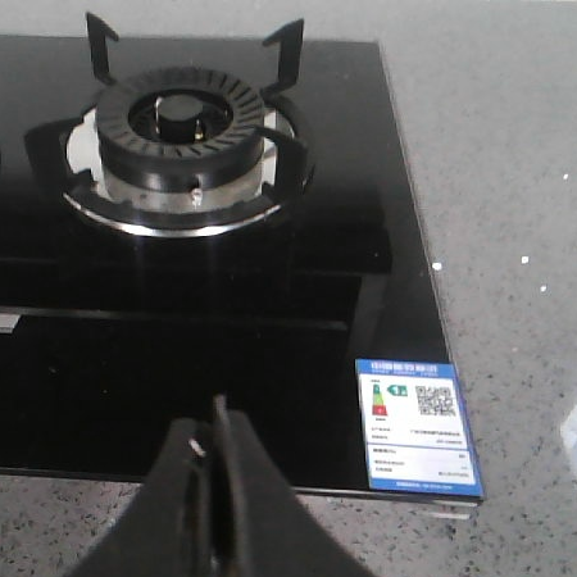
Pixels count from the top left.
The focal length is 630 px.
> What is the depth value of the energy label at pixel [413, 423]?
Maybe 28.1 centimeters.
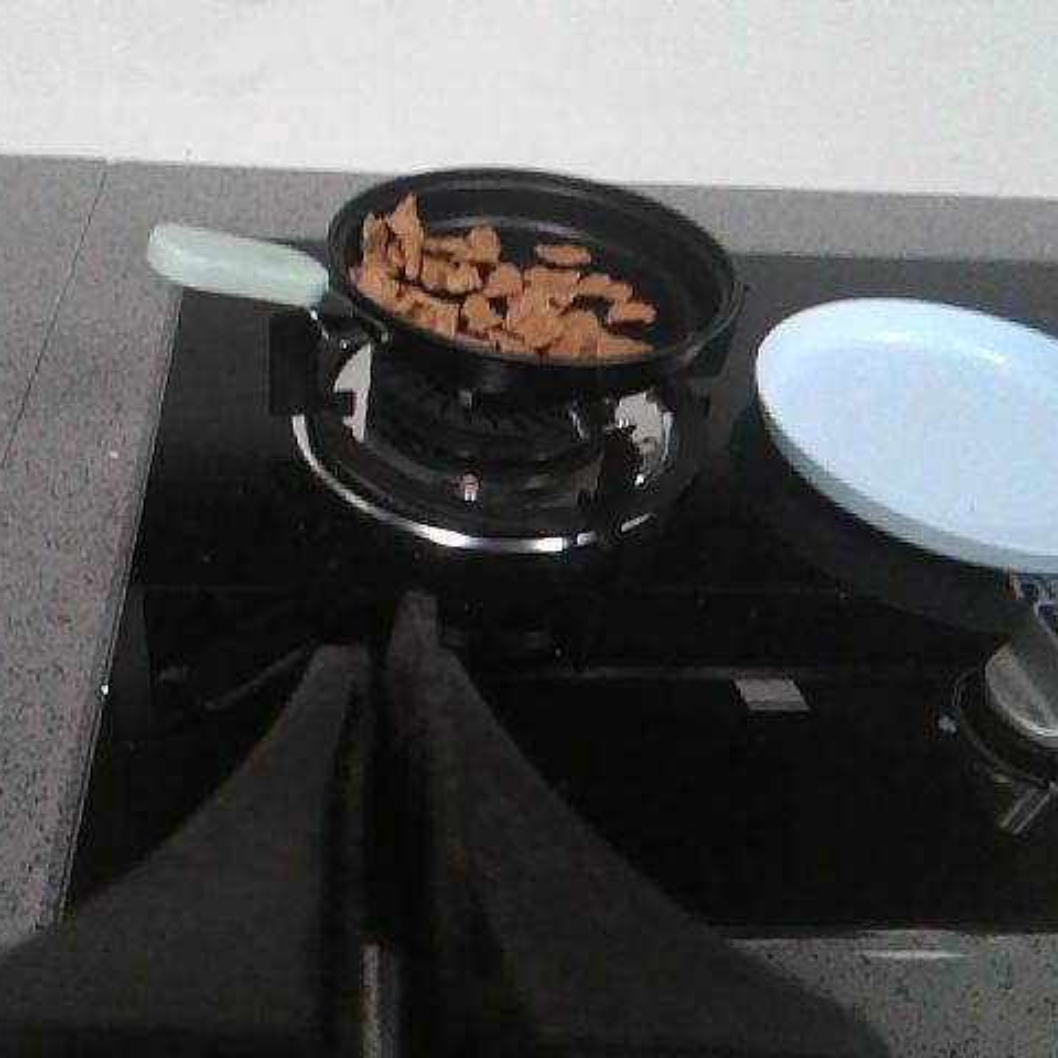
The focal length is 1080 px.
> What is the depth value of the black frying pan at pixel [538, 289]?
Maybe 43.5 centimeters.
